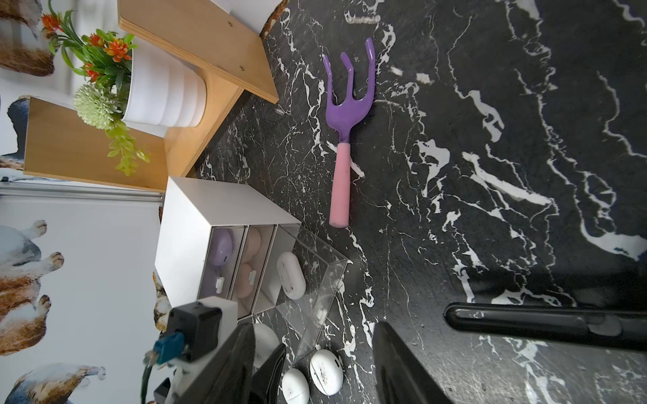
need to line the fingers up with the purple-and-pink toy fork seen at (344, 115), which way, left or right?
right
Please estimate how far the purple-and-pink toy fork seen at (344, 115) lies ahead of the gripper tips along its pointing axis. [centimetres]
25.8
In the eye-in-hand camera, how far vertically is the purple-and-pink toy fork seen at (344, 115) from the gripper's approach line (centimetres)?
up by 5.2
